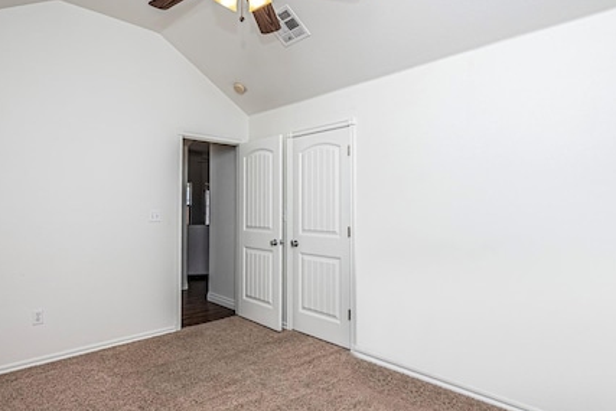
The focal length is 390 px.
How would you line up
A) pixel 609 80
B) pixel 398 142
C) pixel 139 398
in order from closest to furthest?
pixel 609 80 < pixel 139 398 < pixel 398 142

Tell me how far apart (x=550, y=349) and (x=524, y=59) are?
1.78 m

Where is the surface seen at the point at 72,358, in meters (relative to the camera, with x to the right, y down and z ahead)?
(-2.00, 1.29, 3.27)

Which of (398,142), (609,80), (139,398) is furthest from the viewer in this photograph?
(398,142)

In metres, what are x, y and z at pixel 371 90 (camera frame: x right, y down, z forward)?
(0.53, -0.99, 3.37)

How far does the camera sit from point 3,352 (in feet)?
9.72

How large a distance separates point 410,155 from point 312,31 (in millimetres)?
1249

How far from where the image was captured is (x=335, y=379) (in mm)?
2978

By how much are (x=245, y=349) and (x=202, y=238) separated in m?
3.64

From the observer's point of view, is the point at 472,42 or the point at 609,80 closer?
the point at 609,80

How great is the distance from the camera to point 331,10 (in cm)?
285

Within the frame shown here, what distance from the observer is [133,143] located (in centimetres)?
367

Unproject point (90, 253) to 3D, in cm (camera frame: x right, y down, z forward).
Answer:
(-194, 42, 341)

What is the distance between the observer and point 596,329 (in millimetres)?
2293

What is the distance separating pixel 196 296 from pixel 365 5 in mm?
4407

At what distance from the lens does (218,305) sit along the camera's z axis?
5134mm

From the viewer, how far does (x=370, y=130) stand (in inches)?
133

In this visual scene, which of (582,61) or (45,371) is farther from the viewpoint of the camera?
(45,371)

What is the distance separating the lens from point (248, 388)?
280 centimetres

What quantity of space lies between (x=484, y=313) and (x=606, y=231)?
0.88m

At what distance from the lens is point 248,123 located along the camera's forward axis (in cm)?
467

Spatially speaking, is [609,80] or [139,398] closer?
[609,80]

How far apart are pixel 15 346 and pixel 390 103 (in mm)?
3567
